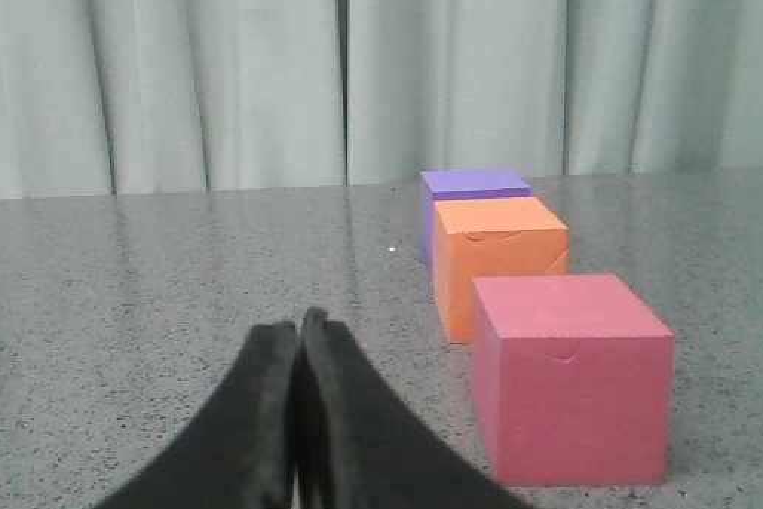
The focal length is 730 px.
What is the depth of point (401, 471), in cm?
7.3
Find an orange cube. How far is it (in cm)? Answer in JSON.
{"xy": [508, 235], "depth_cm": 37.2}
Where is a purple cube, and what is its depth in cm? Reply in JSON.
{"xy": [478, 183], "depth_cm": 47.5}
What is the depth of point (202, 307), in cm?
45.7
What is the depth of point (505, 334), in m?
0.263
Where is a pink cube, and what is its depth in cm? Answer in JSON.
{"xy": [573, 356], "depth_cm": 25.9}
